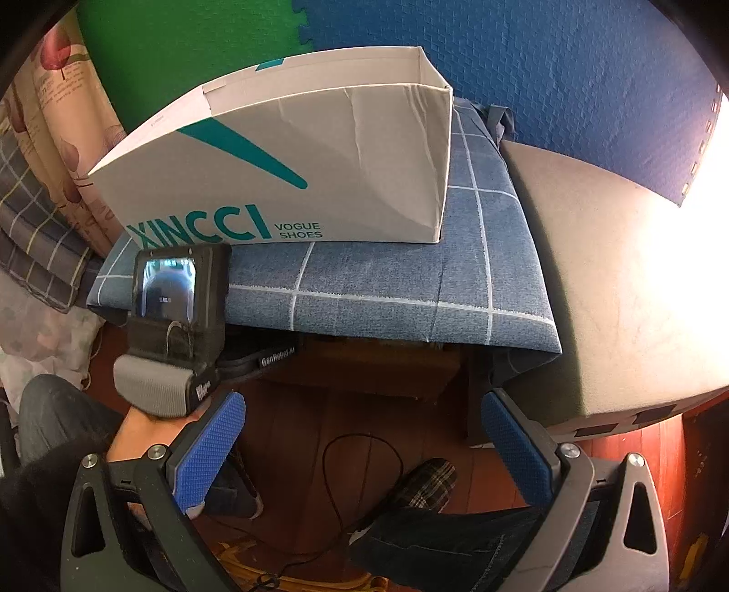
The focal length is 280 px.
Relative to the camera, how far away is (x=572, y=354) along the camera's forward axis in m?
0.18

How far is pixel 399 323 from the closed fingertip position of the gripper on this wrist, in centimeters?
5.2

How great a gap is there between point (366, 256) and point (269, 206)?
7.5cm

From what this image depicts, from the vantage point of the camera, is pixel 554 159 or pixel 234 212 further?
pixel 554 159

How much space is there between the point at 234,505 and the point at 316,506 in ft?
0.61

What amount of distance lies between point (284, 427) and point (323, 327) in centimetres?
53.0

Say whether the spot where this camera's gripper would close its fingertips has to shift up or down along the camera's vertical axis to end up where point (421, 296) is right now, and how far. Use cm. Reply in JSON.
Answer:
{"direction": "up", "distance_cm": 4.5}

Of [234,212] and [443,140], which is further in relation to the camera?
[234,212]

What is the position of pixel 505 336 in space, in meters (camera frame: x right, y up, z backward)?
(0.088, -0.016, -0.158)

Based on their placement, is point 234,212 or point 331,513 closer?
point 234,212

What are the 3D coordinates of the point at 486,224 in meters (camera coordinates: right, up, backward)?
(0.097, 0.068, -0.200)

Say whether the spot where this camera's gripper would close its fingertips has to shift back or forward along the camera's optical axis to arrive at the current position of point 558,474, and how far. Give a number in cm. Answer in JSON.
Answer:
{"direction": "back", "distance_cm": 7.5}

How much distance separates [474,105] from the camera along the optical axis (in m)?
0.37

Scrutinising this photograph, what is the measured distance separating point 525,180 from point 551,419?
28.1 centimetres

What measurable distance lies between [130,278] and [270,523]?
0.59 m

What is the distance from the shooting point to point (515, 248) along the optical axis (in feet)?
0.61

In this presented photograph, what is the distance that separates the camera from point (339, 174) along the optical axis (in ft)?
0.48

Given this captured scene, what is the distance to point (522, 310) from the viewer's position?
16.2cm

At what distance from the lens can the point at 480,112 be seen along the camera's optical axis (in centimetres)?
37.1

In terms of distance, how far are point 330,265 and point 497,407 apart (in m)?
0.14

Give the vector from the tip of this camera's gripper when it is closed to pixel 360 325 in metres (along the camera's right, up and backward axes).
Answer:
(-0.003, 0.028, -0.043)

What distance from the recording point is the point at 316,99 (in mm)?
106

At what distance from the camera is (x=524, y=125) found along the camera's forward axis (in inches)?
15.76

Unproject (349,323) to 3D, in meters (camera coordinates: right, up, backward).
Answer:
(-0.009, -0.008, -0.174)

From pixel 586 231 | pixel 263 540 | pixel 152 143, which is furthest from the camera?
pixel 263 540

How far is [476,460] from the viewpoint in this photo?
20.85 inches

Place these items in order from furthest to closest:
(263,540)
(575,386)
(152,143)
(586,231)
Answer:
1. (263,540)
2. (586,231)
3. (575,386)
4. (152,143)
